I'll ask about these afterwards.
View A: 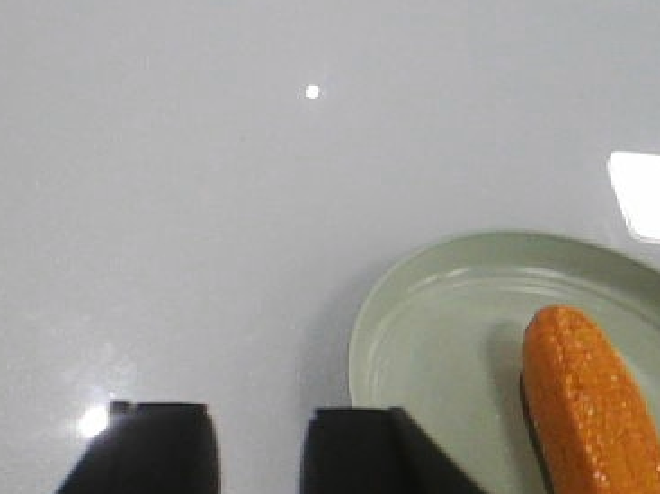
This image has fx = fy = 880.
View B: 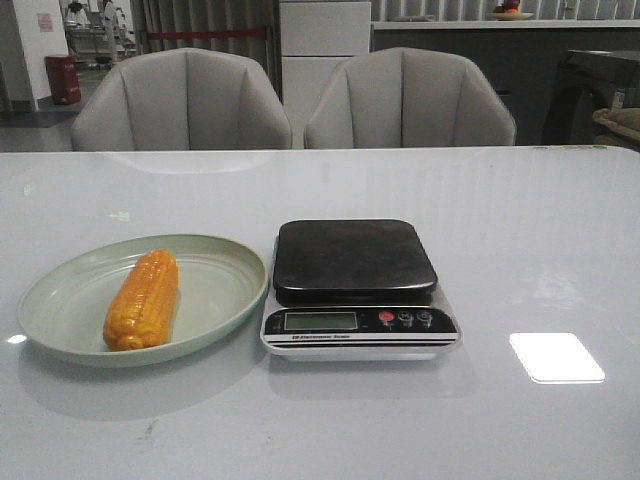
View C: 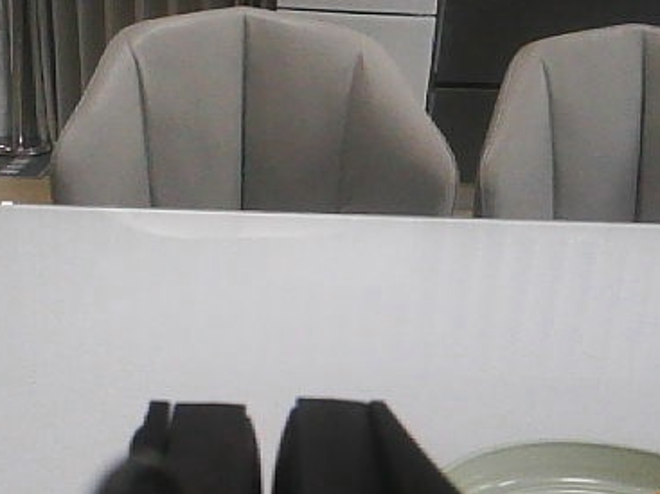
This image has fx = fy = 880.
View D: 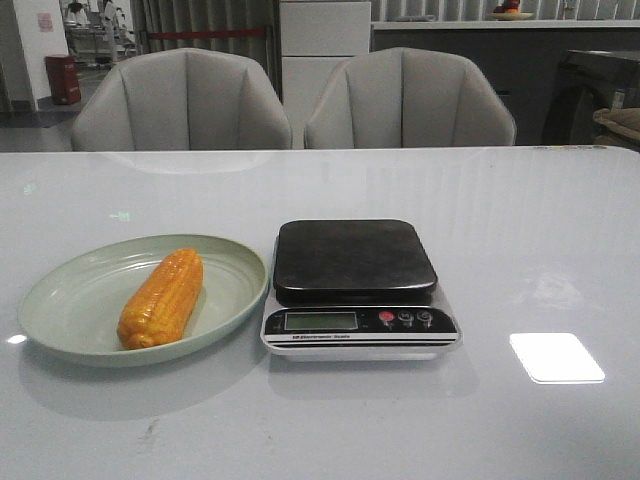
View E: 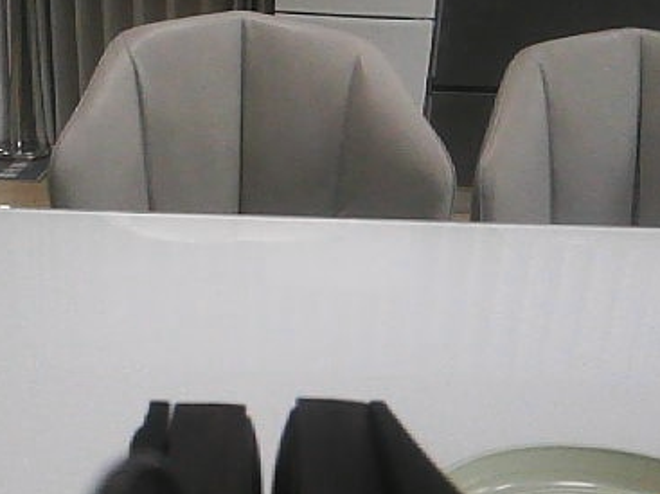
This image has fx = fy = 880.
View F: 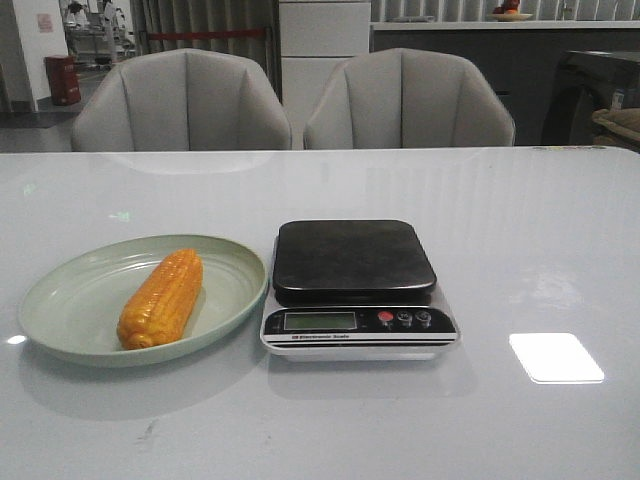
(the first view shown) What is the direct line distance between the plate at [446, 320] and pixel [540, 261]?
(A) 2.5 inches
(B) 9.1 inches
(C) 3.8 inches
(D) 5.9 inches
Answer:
A
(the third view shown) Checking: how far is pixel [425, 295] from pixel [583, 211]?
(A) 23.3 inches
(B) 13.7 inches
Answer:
A
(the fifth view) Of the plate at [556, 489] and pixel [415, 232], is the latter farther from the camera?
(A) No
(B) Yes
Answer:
B
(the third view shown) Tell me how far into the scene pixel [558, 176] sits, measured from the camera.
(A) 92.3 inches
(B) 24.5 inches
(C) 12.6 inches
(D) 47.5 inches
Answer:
D
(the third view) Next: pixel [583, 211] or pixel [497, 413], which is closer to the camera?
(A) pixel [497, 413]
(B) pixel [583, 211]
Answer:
A
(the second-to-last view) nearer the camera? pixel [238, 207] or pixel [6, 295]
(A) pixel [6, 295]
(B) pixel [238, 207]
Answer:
A
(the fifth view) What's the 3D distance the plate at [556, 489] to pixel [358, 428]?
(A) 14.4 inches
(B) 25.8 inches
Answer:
A
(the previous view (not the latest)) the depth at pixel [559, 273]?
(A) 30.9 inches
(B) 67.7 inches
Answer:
A
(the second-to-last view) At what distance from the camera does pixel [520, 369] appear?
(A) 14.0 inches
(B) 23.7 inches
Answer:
B
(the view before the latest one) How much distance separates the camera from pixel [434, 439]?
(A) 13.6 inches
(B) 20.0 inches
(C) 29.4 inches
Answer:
B
